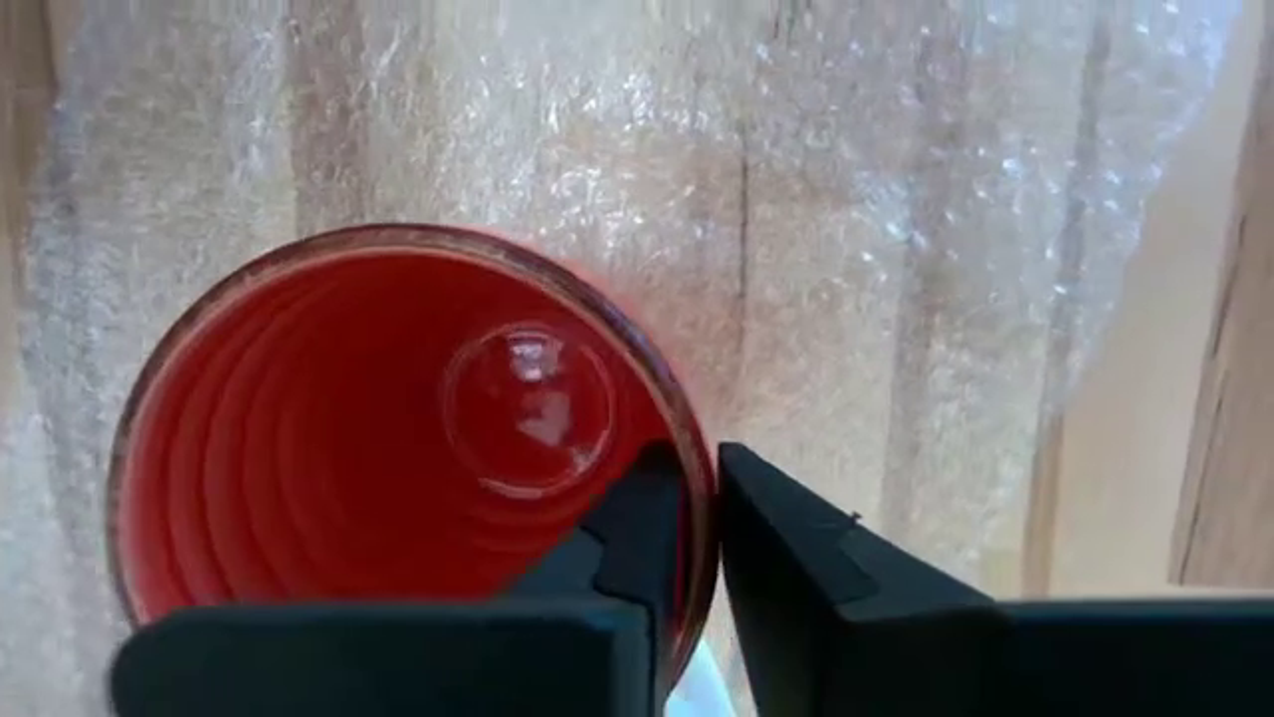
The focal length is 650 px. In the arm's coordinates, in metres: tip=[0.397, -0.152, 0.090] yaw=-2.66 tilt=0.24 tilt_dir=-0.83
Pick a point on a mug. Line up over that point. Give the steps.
Mug: at (401, 439)
Where the gripper would land: (694, 397)
Offset right in the picture: about -0.070 m
Offset up in the picture: about -0.003 m
Picture right, in the arm's axes = (cos(yaw), sin(yaw)) = (cos(-2.66), sin(-2.66)) = (-0.886, -0.463)
Picture up, in the arm's axes = (-sin(yaw), cos(yaw)) = (0.463, -0.886)
Move = offset right * picture right + offset up * picture up = -0.070 * (-0.886, -0.463) + (-0.003) * (0.463, -0.886) = (0.061, 0.035) m
New position = tip + move = (0.397, -0.152) + (0.061, 0.035) = (0.458, -0.117) m
Length of the move = sqrt(0.061^2 + 0.035^2) = 0.070 m
Lined up already (within 0.02 m)? 0.070 >= 0.02, so no
